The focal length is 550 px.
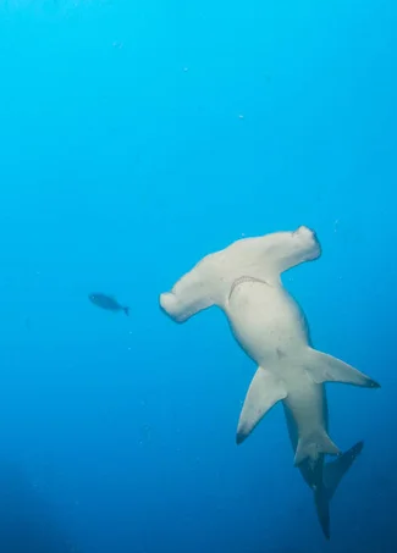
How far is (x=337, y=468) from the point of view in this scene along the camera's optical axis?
625 centimetres

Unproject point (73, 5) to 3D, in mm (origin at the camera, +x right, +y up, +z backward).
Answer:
(-1352, 2941, -5881)

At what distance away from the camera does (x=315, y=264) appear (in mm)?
7747

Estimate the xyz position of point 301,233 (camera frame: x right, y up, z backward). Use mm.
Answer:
(829, 346, -4457)

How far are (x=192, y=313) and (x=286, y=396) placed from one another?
1.15 m

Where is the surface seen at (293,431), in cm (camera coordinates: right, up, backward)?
(92, -149, -539)

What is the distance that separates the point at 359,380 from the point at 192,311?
60.6 inches

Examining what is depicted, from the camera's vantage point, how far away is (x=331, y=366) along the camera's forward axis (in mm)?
4774

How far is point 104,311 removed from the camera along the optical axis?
8.19 meters

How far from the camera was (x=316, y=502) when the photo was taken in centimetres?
556

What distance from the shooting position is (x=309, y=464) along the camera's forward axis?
5379 millimetres

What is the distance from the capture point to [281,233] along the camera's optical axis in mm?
4509

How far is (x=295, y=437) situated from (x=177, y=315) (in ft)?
5.64

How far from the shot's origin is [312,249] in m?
4.51

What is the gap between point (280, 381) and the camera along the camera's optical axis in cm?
499
